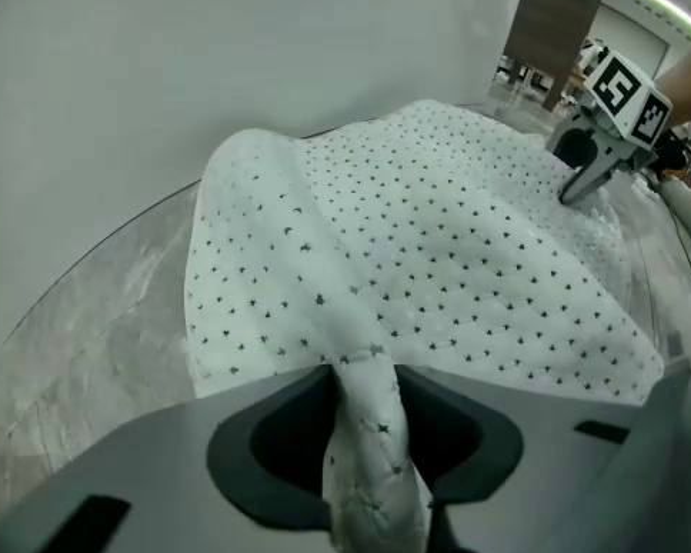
Say how far the surface at (459, 102) is from the surface at (340, 120). [cm] Digits only.
37.7
Calculate the distance from the surface at (356, 115) to the surface at (476, 107). [cm] Digits only.
39.6
How much larger is the depth of the surface at (514, 122) than that of the surface at (356, 115) in cm? Digits only.
12.1
Is the surface at (459, 102) nearer the camera than the surface at (340, 120), or is it the reverse?
surface at (340, 120)
Quick one: the surface at (317, 123) or the surface at (476, 107), which is farther out from the camera?
surface at (476, 107)
Compute the depth of the surface at (540, 125) in camera coordinates. [cm] Digits only.
43.5
I'm wondering how far the surface at (317, 123) is from the surface at (514, 122). [cm] Digits only.
54.8
